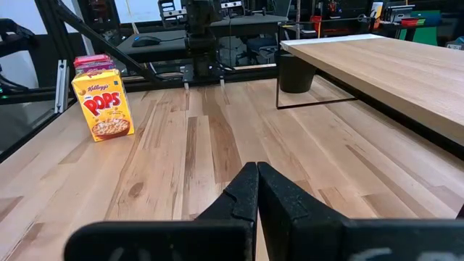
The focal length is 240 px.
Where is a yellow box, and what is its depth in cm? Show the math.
Location: (97, 85)
Edges: (94, 71), (112, 137)
Span in pixels = sqrt((112 - 94)**2 + (137 - 71)**2) = 68 px
True span ~ 12.5 cm
Depth = focal length * true span / span in pixels = 240 * 12.5 / 68 = 44.1 cm
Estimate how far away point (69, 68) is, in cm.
64.1
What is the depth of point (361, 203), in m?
0.29
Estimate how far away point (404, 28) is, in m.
2.38
